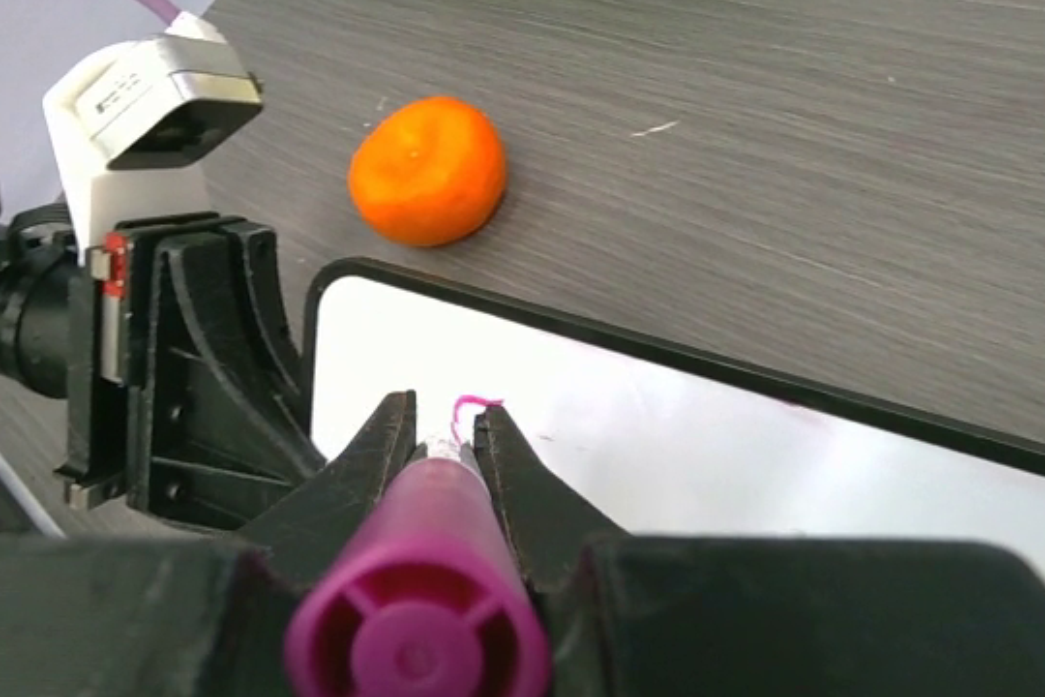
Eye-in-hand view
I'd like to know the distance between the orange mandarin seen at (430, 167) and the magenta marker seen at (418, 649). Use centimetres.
34.4 cm

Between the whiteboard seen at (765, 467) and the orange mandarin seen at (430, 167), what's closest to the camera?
The whiteboard is the nearer one.

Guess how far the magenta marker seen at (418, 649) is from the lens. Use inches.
The camera is 2.1 in from the magenta marker seen at (418, 649).

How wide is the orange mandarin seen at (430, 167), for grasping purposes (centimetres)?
It measures about 8.2 cm.

